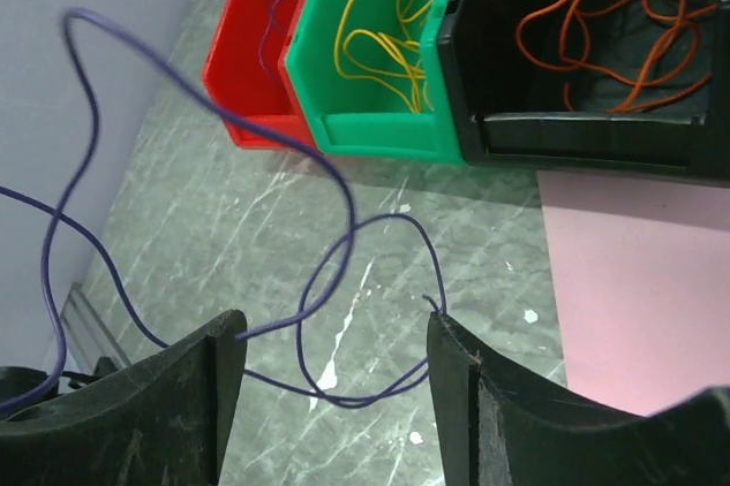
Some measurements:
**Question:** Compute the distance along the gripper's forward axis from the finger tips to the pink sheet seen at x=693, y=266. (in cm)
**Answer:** 5.2 cm

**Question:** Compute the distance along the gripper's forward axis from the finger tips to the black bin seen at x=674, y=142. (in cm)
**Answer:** 7.5 cm

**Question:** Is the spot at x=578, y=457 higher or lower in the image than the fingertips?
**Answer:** lower

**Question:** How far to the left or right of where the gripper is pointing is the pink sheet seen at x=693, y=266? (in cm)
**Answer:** right 14.8 cm

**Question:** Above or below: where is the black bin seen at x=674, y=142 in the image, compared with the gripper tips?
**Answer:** above

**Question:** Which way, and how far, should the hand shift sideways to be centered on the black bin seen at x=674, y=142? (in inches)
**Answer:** right 5.0 in

